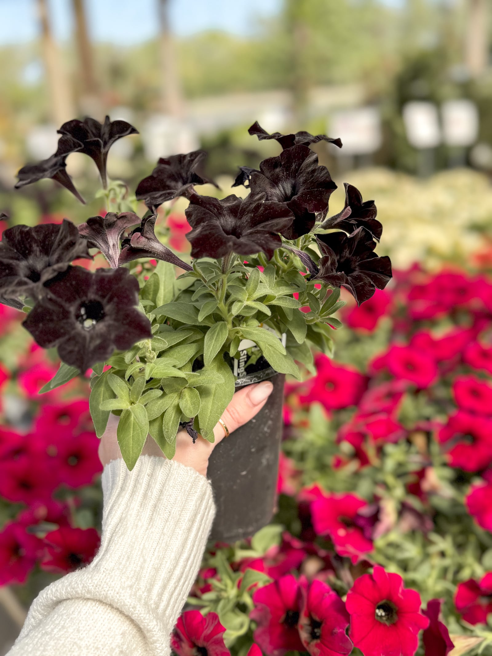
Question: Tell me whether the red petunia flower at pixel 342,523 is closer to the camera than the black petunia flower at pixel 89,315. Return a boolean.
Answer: false

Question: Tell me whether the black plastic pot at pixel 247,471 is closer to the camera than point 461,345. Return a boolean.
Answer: true

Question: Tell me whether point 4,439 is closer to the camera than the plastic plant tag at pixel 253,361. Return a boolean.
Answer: false

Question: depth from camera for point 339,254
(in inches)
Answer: Looks like 19.8 in.

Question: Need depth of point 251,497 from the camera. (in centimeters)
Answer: Its depth is about 60.9 cm.

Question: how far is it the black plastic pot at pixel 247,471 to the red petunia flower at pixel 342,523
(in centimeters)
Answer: roughly 11.8 cm

